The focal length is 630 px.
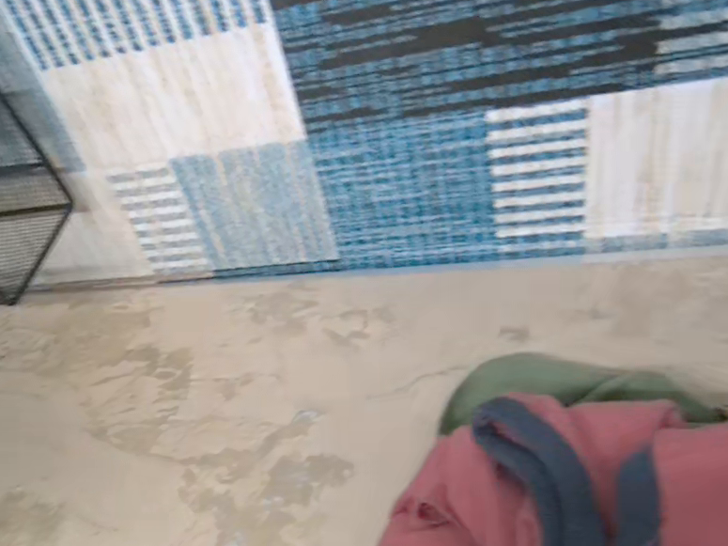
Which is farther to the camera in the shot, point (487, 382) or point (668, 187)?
point (668, 187)

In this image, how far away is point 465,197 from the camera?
533 millimetres

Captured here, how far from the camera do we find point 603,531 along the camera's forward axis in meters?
0.239

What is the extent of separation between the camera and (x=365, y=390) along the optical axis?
1.494ft

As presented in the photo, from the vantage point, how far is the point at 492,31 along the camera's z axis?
45.6 cm

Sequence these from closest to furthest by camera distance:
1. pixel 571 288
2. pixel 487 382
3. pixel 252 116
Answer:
pixel 487 382, pixel 571 288, pixel 252 116

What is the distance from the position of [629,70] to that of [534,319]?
165 mm

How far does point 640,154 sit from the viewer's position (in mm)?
486

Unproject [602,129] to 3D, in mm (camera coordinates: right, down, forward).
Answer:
(169, -91, 480)

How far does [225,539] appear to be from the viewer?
0.387 metres

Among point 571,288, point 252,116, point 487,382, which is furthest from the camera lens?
point 252,116

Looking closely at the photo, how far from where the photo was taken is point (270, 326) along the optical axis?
1.743 feet

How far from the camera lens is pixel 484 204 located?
53.3 cm

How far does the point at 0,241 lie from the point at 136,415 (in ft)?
0.750

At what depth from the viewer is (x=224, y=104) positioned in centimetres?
52.4

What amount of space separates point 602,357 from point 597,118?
160 mm

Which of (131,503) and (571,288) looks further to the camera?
(571,288)

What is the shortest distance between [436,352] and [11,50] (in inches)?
15.98

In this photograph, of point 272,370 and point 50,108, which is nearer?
point 272,370

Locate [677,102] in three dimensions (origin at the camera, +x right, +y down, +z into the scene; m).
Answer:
(0.211, -0.102, 0.460)

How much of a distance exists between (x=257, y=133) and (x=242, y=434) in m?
0.229

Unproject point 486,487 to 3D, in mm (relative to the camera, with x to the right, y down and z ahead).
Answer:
(54, 91, 275)

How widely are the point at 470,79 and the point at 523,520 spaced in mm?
316
